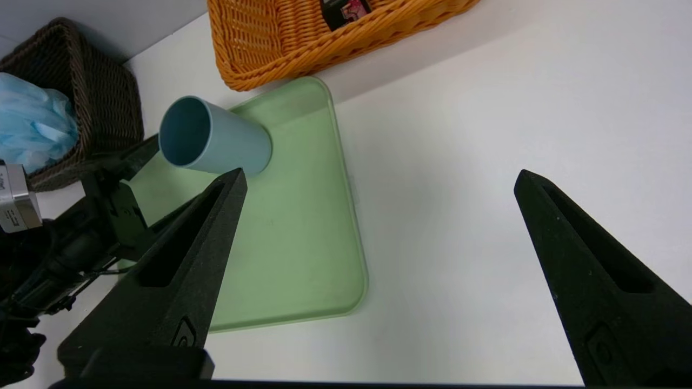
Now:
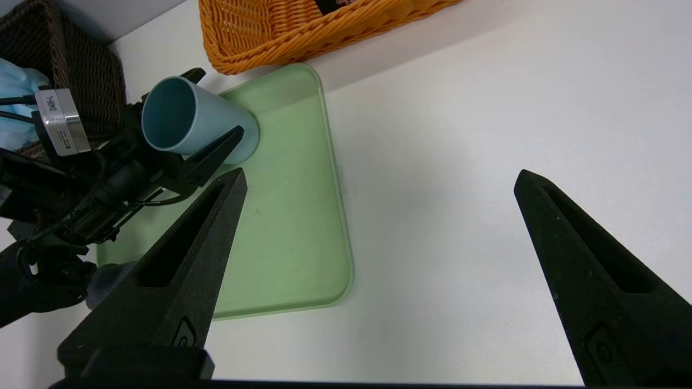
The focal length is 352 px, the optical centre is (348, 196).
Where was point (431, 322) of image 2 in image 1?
[446, 329]
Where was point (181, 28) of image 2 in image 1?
[193, 45]
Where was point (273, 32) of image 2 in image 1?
[282, 46]
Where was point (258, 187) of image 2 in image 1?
[270, 198]
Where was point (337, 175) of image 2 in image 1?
[349, 185]
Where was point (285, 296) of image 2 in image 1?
[301, 305]
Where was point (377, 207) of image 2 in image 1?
[389, 215]
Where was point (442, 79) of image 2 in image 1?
[450, 87]
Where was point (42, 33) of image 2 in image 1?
[63, 55]
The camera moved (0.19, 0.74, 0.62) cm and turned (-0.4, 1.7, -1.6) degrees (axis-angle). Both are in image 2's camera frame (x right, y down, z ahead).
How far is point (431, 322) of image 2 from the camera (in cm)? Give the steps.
In image 1: (446, 329)
Lens distortion: small
Corrected for the turn = (446, 329) rotated by (0.4, -1.7, 1.6) degrees = (431, 328)
Disparity in y = 328 - 322 = 6 px, too small to triangulate
Depth: about 32.2 cm
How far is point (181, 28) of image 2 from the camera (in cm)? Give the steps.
In image 1: (193, 45)
Lens distortion: small
Corrected for the turn = (193, 45) rotated by (0.4, -1.7, 1.6) degrees = (184, 36)
Disparity in y = 36 - 28 = 8 px, too small to triangulate
Depth: about 49.0 cm
